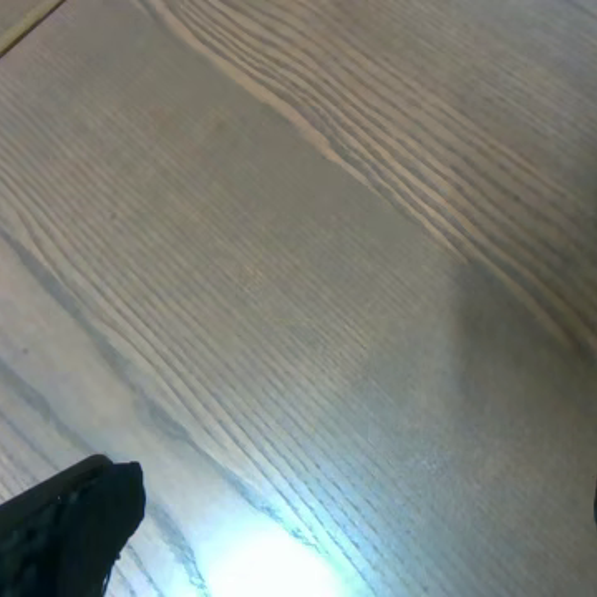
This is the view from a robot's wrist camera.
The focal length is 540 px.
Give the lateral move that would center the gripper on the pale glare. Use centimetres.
The left-right offset of the pale glare with respect to the end effector is 5.6 cm to the left.
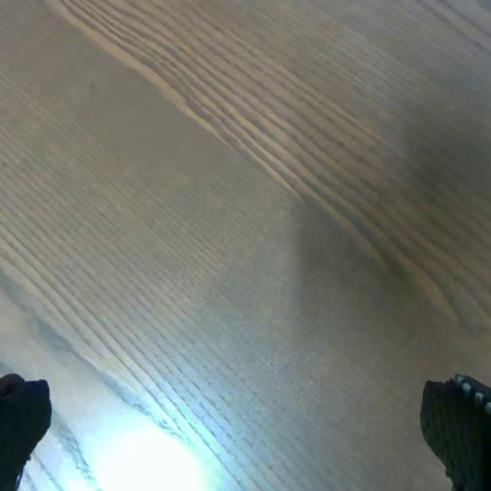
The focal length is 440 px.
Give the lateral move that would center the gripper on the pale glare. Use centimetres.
The left-right offset of the pale glare with respect to the end effector is 6.1 cm to the left.
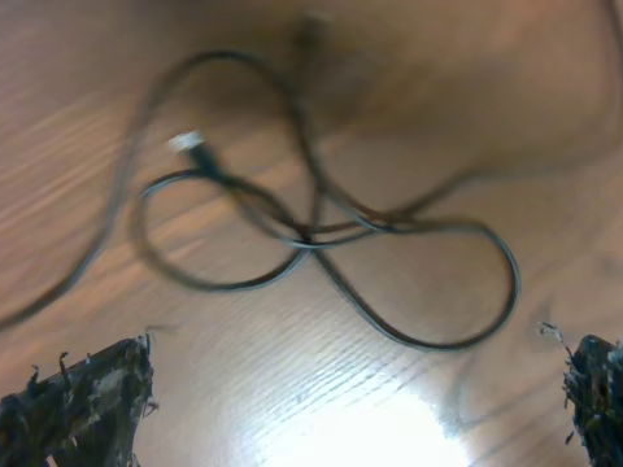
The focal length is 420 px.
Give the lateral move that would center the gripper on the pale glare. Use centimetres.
The left-right offset of the pale glare with respect to the end effector is 2.6 cm to the right.
